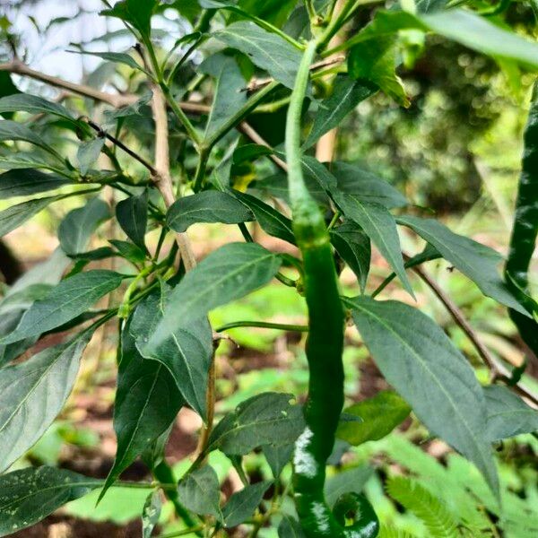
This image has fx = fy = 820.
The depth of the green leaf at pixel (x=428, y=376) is 23.6 cm.
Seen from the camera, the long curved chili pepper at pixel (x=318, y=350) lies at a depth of 24.4 cm.
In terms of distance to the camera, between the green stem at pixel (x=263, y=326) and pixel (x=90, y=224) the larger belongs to pixel (x=90, y=224).
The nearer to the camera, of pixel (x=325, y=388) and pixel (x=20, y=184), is pixel (x=325, y=388).
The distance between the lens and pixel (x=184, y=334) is 28.0 cm.
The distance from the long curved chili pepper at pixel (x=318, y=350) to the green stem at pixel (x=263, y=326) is 8.3 cm.
